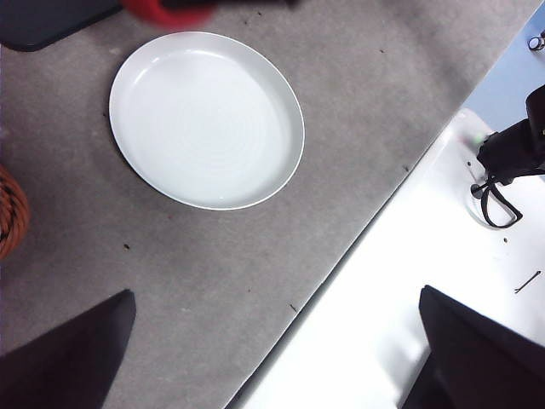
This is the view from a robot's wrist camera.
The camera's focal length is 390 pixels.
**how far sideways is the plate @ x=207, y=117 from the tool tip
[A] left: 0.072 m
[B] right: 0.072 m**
[A] left: 0.072 m

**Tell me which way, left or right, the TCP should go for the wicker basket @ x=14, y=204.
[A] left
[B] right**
[A] left

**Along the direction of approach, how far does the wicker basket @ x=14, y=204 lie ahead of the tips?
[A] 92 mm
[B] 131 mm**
[B] 131 mm

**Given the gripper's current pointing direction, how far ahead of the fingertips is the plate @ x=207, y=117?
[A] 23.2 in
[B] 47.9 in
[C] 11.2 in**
[C] 11.2 in

